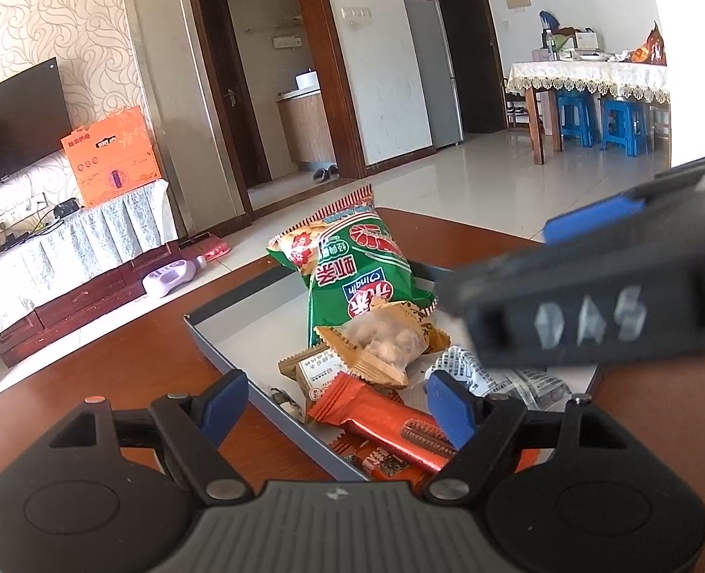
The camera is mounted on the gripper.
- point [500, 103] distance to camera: 4.20 m
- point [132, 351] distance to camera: 0.38 m
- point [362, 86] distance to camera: 2.84 m
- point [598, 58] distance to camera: 1.89 m
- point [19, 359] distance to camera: 1.45 m
